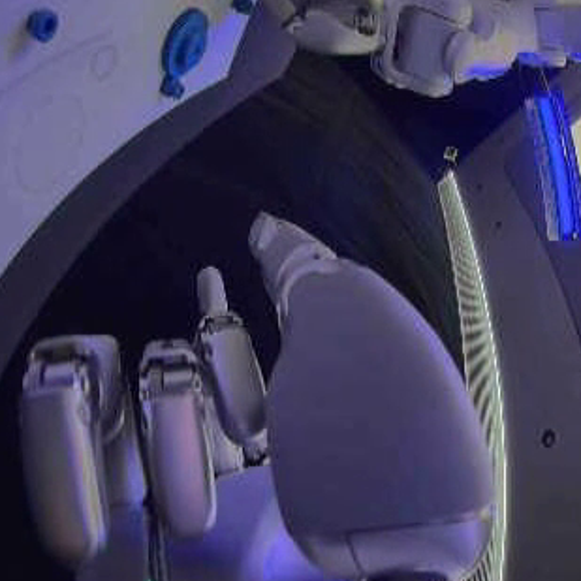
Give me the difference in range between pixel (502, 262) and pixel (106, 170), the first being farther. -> 132.9 centimeters.
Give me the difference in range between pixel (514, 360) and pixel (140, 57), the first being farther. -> 102.6 centimeters.
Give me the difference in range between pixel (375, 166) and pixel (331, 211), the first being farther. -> 50.5 centimeters.
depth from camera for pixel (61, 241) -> 20.5 centimeters.
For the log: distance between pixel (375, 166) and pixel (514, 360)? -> 139.1 centimeters.
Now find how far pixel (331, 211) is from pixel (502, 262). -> 146.8 centimeters.
